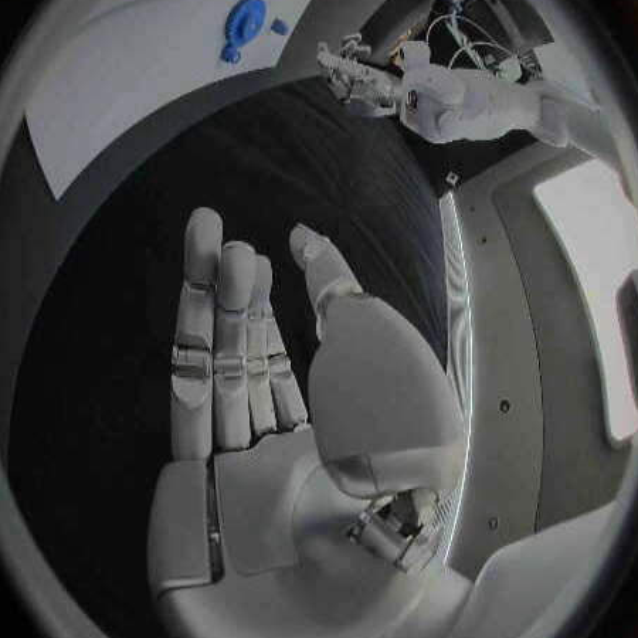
(1) At what distance from the camera does the spot at pixel (443,309) appear? Answer in a sentence.
Solution: The estimated depth of the spot at pixel (443,309) from the camera is 1.66 m.
(2) Depth check: which is nearer the camera, the spot at pixel (306,133) or the spot at pixel (404,312)? Answer in a sentence.
Solution: Comparing how far the spot at pixel (306,133) and the spot at pixel (404,312) are from the camera, the nearer is the spot at pixel (306,133).
(3) Which sits closer to the camera, the spot at pixel (434,262) or the spot at pixel (295,153), in this frame? Answer in a sentence.
Solution: Between the spot at pixel (295,153) and the spot at pixel (434,262), the nearer to the camera turns out to be the spot at pixel (295,153).
(4) Distance of the spot at pixel (417,319) from the lens? Answer in a sentence.
Solution: As far as I can tell, the spot at pixel (417,319) is 1.29 m from the camera.
(5) Distance from camera to the spot at pixel (478,284): does it exceed 4 m? (yes/no)
Solution: No
(6) Based on this photo, what's the distance between the spot at pixel (404,312) and the spot at pixel (478,284)? Answer in a sentence.
Solution: A straight line from the spot at pixel (404,312) to the spot at pixel (478,284) would be 1.11 m long.
(7) How far apart are the spot at pixel (295,153) and the spot at pixel (434,262) in real space, point to point? Answer in a sentence.
Solution: distance from the spot at pixel (295,153) to the spot at pixel (434,262) is roughly 1.55 m
